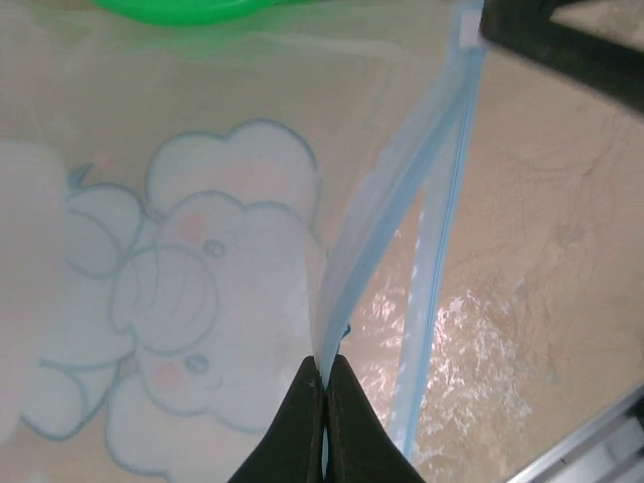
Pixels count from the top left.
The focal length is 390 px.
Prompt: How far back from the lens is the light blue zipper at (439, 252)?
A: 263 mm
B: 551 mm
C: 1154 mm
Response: A

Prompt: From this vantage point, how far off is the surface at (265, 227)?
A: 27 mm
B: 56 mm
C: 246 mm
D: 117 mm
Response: C

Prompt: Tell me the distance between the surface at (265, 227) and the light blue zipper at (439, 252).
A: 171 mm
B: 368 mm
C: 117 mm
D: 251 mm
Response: C

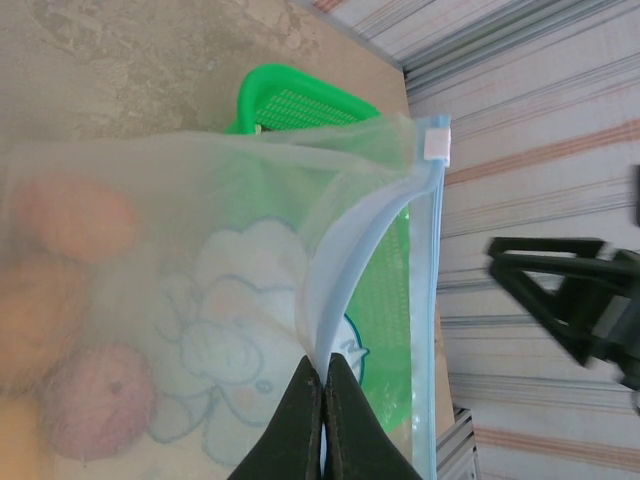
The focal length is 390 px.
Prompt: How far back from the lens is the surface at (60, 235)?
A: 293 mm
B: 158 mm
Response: A

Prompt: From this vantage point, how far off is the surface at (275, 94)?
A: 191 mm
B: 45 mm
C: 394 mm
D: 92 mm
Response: C

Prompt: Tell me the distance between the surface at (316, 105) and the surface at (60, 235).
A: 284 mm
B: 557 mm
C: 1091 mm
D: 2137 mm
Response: A

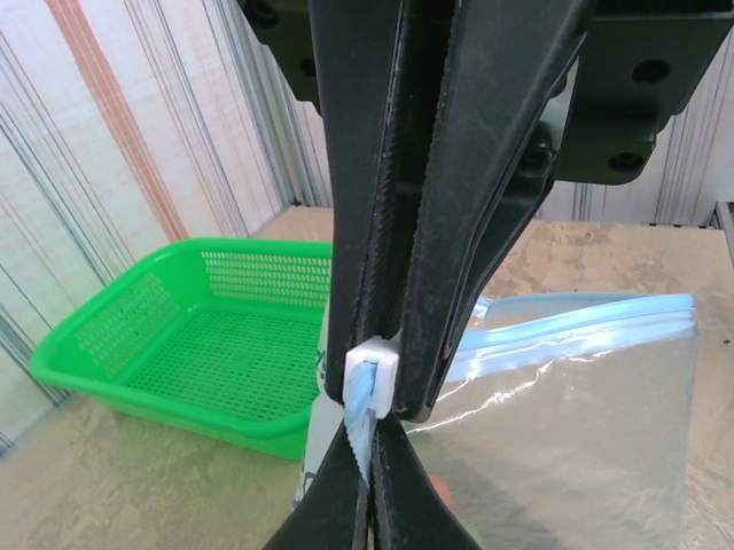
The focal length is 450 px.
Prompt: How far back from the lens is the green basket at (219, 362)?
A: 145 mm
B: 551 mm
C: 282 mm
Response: B

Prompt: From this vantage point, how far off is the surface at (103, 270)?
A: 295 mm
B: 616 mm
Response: B

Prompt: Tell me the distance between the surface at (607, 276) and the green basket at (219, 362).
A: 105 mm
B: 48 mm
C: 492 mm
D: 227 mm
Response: C

